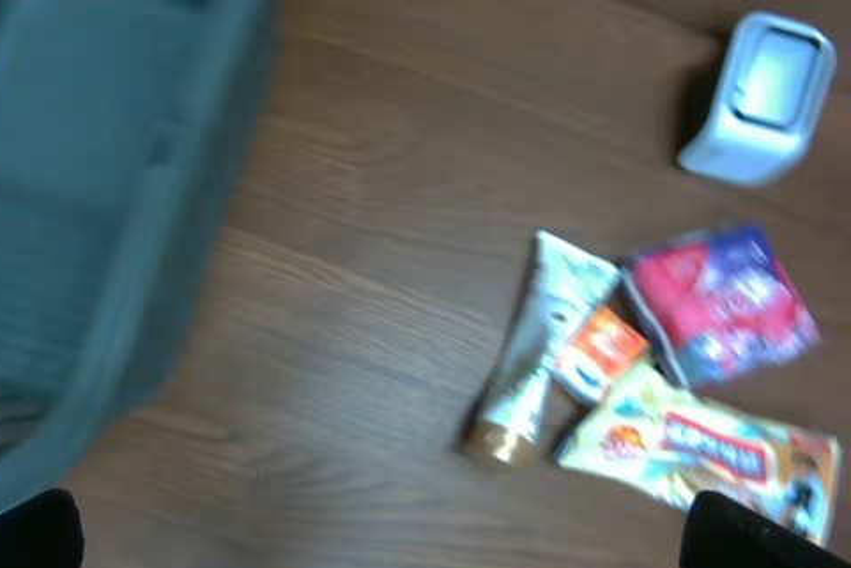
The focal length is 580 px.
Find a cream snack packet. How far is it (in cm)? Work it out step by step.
Position in the image: (662, 441)
Opposite edges: (595, 410), (833, 496)
Size in pixels = √((833 − 595)² + (496 − 410)²) = 253 px
Physical size ≈ 19.8 cm
Depth = focal length × physical size ÷ size in pixels = 580 × 19.8 ÷ 253 = 45.4 cm
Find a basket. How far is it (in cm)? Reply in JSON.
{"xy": [29, 126], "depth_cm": 46.8}
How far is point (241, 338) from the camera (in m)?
0.485
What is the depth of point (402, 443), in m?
0.487
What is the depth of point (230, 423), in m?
0.472
